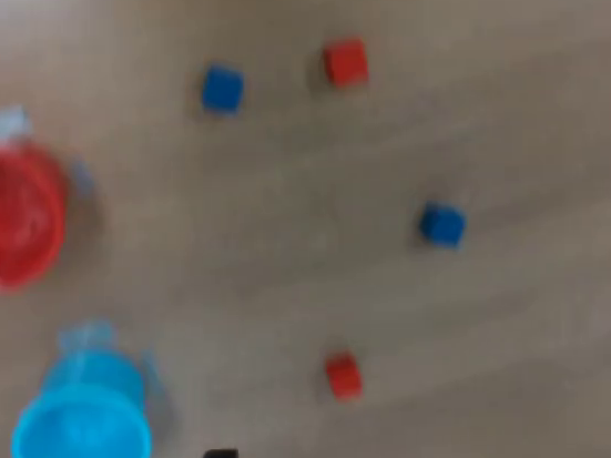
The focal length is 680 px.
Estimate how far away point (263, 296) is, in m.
0.579
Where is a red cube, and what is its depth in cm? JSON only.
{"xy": [344, 57], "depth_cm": 49.7}
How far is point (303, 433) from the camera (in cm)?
63.0
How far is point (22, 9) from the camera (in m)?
0.475
